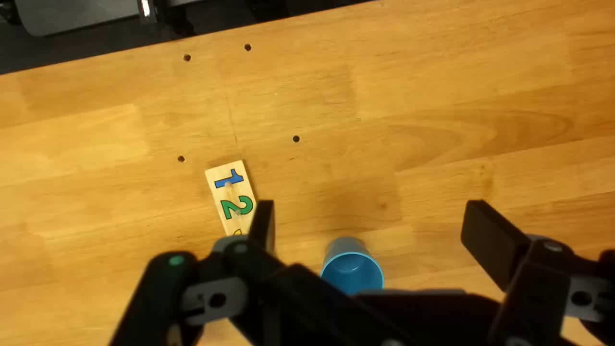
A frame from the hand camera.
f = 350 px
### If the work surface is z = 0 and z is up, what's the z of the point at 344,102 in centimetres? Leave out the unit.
0.0

